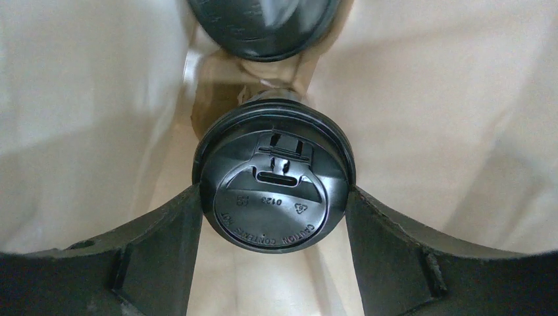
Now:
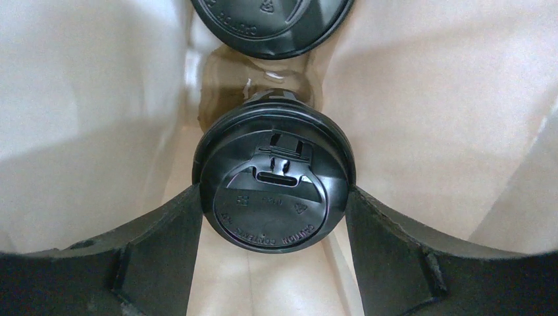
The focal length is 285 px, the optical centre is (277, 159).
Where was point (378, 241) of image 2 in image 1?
on the gripper
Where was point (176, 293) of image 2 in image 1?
on the gripper
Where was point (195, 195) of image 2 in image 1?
on the gripper
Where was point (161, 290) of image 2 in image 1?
on the gripper
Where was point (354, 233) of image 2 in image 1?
on the gripper
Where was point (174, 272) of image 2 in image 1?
on the gripper
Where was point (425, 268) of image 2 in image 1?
on the gripper
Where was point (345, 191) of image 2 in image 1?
on the gripper
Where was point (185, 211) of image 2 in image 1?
on the gripper
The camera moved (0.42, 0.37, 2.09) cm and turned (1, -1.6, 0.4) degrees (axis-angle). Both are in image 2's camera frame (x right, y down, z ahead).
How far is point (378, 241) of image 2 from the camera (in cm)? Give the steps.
Match in image 1: it moves with the camera, so can't triangulate
Estimated depth ≈ 9.8 cm
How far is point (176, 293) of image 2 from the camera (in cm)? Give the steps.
Match in image 1: it moves with the camera, so can't triangulate
Estimated depth ≈ 10.5 cm
